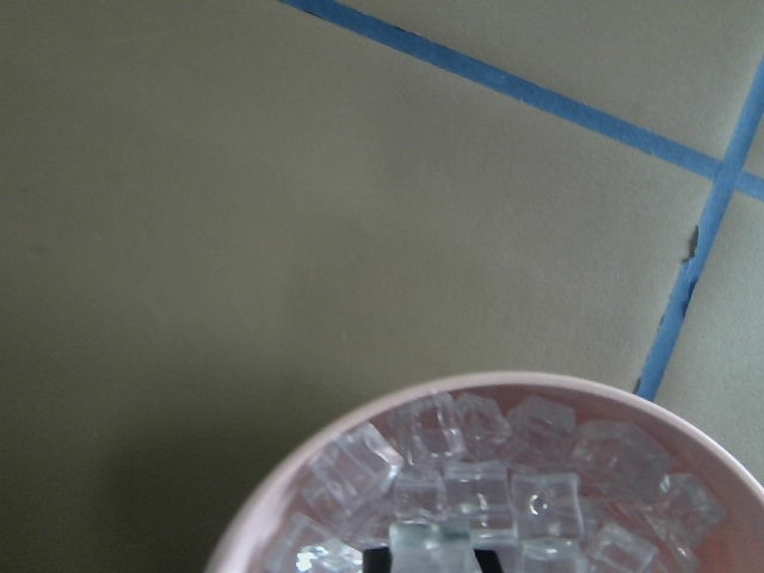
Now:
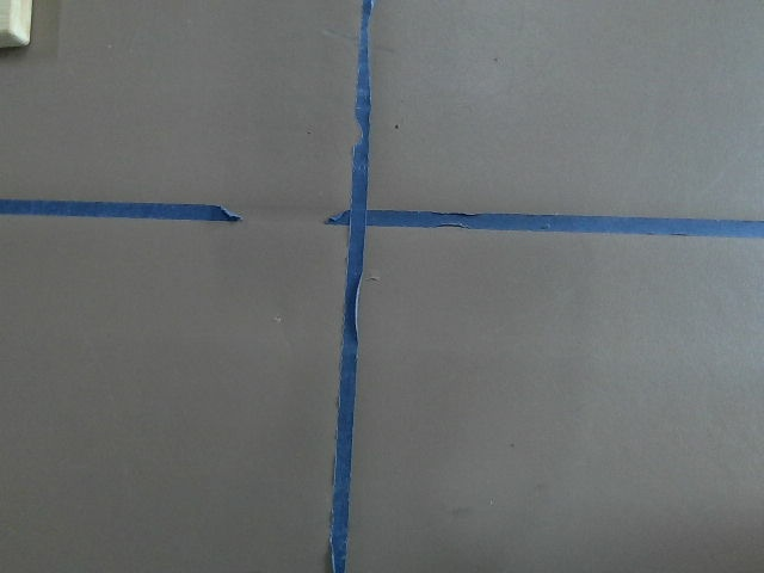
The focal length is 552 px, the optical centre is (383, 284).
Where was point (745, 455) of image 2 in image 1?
[290, 290]
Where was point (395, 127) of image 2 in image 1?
out of view
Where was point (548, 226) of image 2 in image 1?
out of view
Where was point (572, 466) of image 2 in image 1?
[86, 237]
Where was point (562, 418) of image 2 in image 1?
[96, 179]
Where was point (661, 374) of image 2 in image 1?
[230, 167]
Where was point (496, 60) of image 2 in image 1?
out of view
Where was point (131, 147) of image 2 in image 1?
out of view
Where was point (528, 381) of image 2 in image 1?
[71, 122]
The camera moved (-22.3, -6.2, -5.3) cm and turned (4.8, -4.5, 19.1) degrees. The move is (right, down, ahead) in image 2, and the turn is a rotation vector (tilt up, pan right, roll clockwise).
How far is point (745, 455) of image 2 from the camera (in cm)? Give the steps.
Same point in image 1: (290, 290)
Lens distortion: small
Corrected for the turn = (290, 290) rotated by (-4.8, 4.5, -19.1) degrees = (348, 358)
Parallax in x = 348 - 745 = -397 px
Pixels from centre = 348 - 383 = -35 px
Depth = (focal length × move right - pixels from centre × move ahead) / parallax = (552 × (-22.3) - (-35) × (-5.3)) / (-397) = (-12309.6 - 185.5) / (-397) = -12495.1 / (-397) = 31.5 cm
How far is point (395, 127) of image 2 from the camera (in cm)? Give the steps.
Same point in image 1: out of view, so can't triangulate
Estimated depth ≈ 34.1 cm
